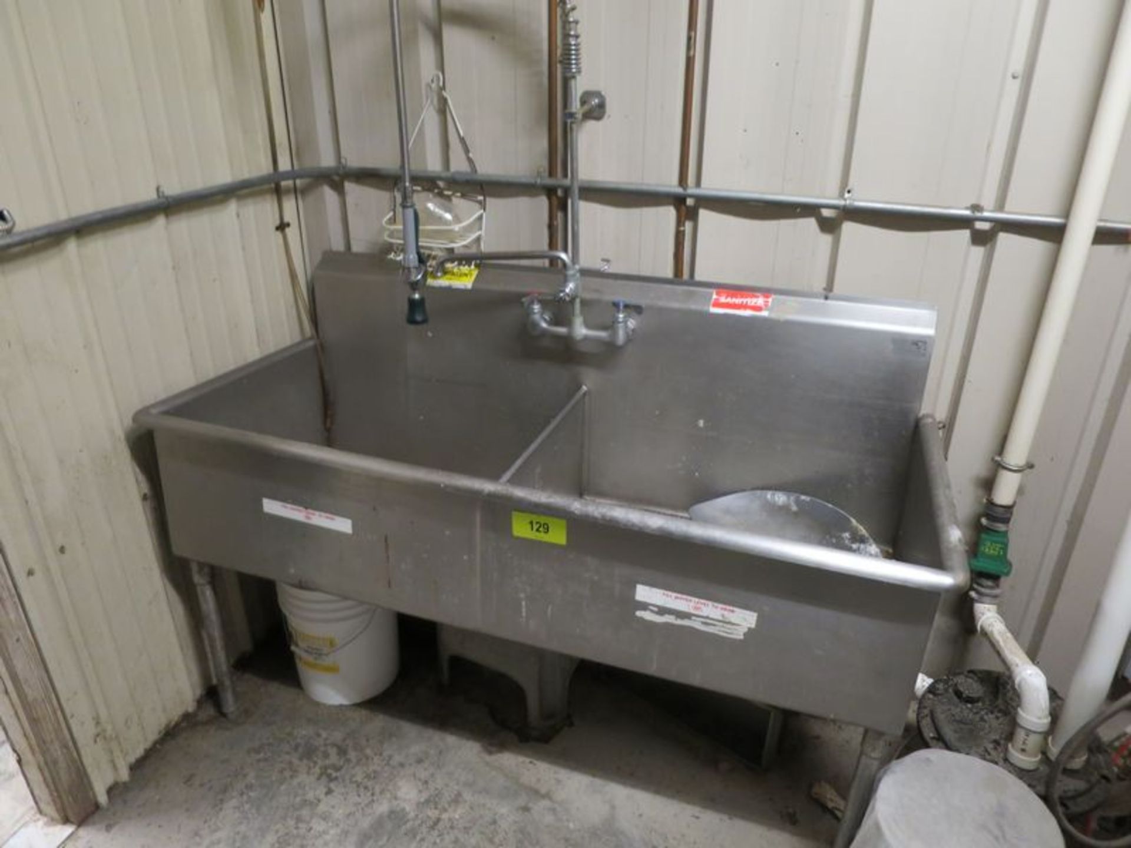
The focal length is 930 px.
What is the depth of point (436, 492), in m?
1.703
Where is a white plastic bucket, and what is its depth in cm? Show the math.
Location: (339, 645)
Edges: (276, 585), (386, 688)
Span in pixels = sqrt((386 - 276)^2 + (688 - 585)^2) = 151 px
Real span: about 36.4 cm
Depth = focal length * real span / span in pixels = 930 * 36.4 / 151 = 224.2 cm
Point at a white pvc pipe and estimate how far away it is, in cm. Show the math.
Location: (1025, 686)
Edges: (994, 604), (1039, 763)
Span in pixels = sqrt((1039 - 994)^2 + (763 - 604)^2) = 165 px
Real span: about 31.6 cm
Depth = focal length * real span / span in pixels = 930 * 31.6 / 165 = 178.1 cm
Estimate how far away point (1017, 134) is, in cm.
183.5
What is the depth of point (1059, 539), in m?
2.068
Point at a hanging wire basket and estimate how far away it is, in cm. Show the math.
Location: (440, 200)
Edges: (438, 254), (442, 76)
Span in pixels = sqrt((442 - 438)^2 + (254 - 76)^2) = 178 px
Real span: about 41.9 cm
Depth = focal length * real span / span in pixels = 930 * 41.9 / 178 = 218.9 cm
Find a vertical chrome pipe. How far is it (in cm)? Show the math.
Location: (572, 169)
Edges: (570, 77), (577, 265)
Span in pixels = sqrt((577 - 570)^2 + (265 - 77)^2) = 188 px
Real span: about 39.4 cm
Depth = focal length * real span / span in pixels = 930 * 39.4 / 188 = 194.9 cm
